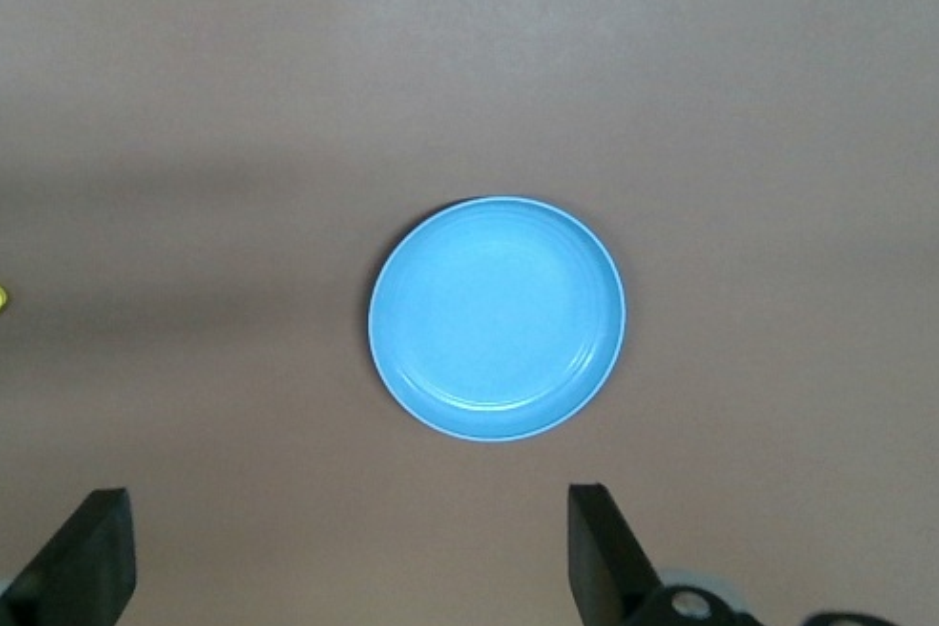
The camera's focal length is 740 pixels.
end effector tip to the blue plate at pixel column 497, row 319 distance ... 17 in
